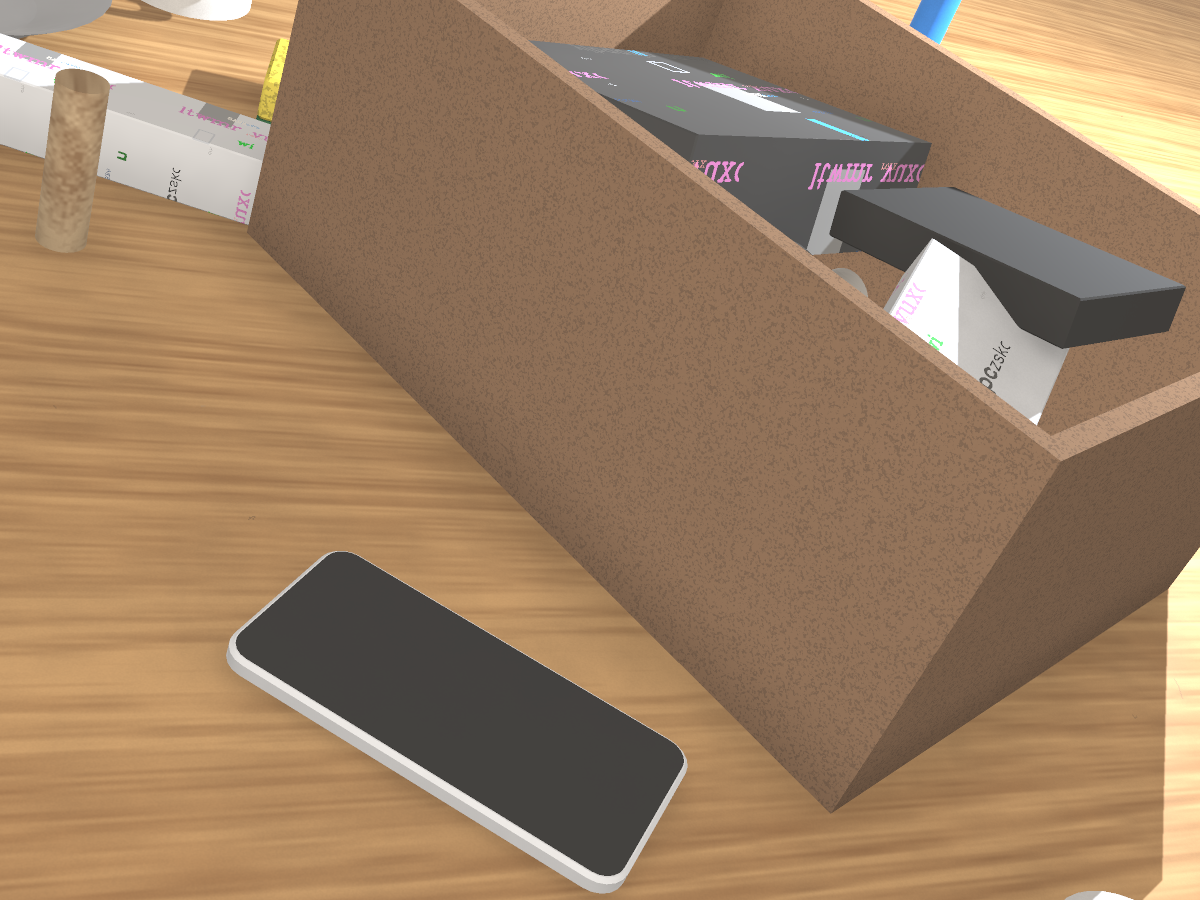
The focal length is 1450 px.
the phone at (463, 717) compared to the box at (1014, 263), nearer	the phone
true distance the phone at (463, 717) to the point at (399, 254)	230 mm
the cylinder at (71, 159) depth	625 mm
farthest of the point at (874, 308) and the point at (399, 254)	the point at (399, 254)
viewer distance to the point at (1121, 322)	615 mm
